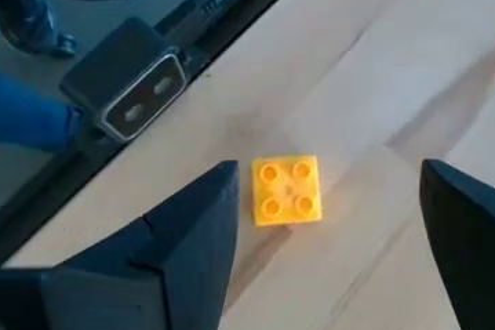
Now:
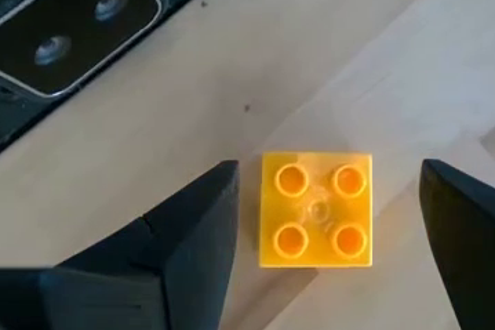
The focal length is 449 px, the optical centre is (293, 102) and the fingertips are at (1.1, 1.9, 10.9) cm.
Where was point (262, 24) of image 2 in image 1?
[245, 83]
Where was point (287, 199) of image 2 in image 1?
[268, 184]
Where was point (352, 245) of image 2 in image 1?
[307, 207]
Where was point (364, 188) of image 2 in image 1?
[312, 174]
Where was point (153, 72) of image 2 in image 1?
[182, 119]
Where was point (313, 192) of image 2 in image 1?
[282, 179]
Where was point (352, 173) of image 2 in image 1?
[304, 166]
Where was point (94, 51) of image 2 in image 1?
[152, 110]
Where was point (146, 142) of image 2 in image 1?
[182, 161]
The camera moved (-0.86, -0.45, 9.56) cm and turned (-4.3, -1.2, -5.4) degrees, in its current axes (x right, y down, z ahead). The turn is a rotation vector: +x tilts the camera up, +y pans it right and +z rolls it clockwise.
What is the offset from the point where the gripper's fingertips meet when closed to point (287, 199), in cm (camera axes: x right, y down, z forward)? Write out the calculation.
Match in image 1: (268, 184)
Lens distortion: small
With the camera's turn undone = (268, 184) rotated by (4.3, 1.2, 5.4) degrees = (272, 147)
Shift in y = 147 - 199 = -52 px
Pixels from centre = 147 - 102 = 45 px
Depth = (focal length × move down - pixels from centre × move ahead) / shift = (449 × (-0.45) - 45 × 9.56) / (-52) = (-202.05 - 430.2) / (-52) = -632.25 / (-52) = 12.2 cm
Right of the camera = (x - centre x) × depth / focal length = (287 - 293) × 12.2 / 449 = -0.2 cm
Down from the camera = (y - centre y) × depth / focal length = (199 - 102) × 12.2 / 449 = 2.6 cm
Offset = (right, down, depth) - fingertips = (-0.2, 2.6, 12.2) - (1.1, 1.9, 10.9) = (-1.3, 0.7, 1.3) cm
Would the fingertips close on that exact spot? maybe
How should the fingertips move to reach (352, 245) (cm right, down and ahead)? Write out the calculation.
Match in image 1: (307, 207)
Lens distortion: small
With the camera's turn undone = (307, 207) rotated by (4.3, 1.2, 5.4) degrees = (308, 173)
Shift in y = 173 - 245 = -72 px
Pixels from centre = 173 - 102 = 71 px
Depth = (focal length × move down - pixels from centre × move ahead) / shift = (449 × (-0.45) - 71 × 9.56) / (-72) = (-202.05 - 678.76) / (-72) = -880.81 / (-72) = 12.2 cm
Right of the camera = (x - centre x) × depth / focal length = (352 - 293) × 12.2 / 449 = 1.6 cm
Down from the camera = (y - centre y) × depth / focal length = (245 - 102) × 12.2 / 449 = 3.9 cm
Offset = (right, down, depth) - fingertips = (1.6, 3.9, 12.2) - (1.1, 1.9, 10.9) = (0.5, 2.0, 1.3) cm
Would the fingertips close on that exact spot? no
